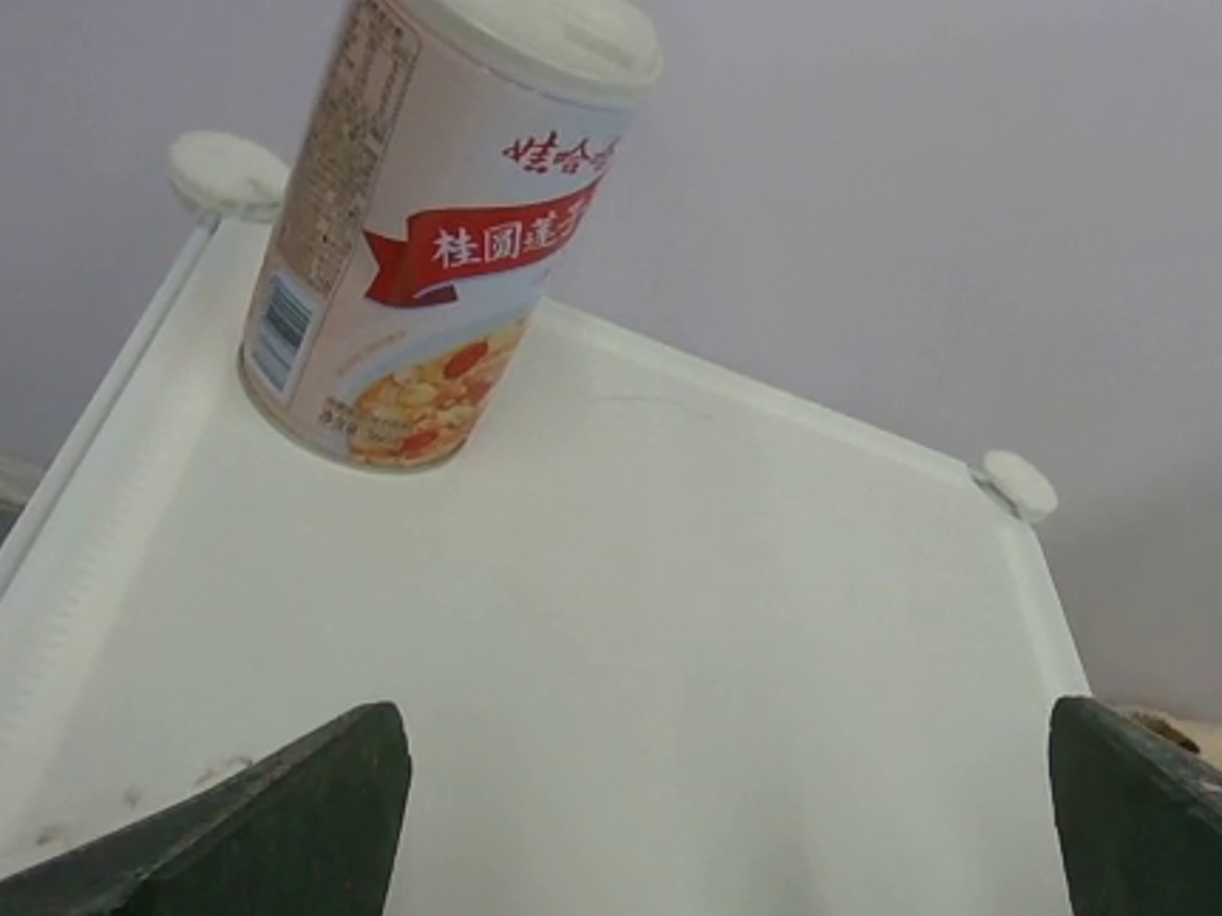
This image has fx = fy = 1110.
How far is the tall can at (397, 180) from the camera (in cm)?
23.9
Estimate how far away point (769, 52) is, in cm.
46.2
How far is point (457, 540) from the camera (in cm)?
28.9
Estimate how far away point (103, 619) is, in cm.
22.0
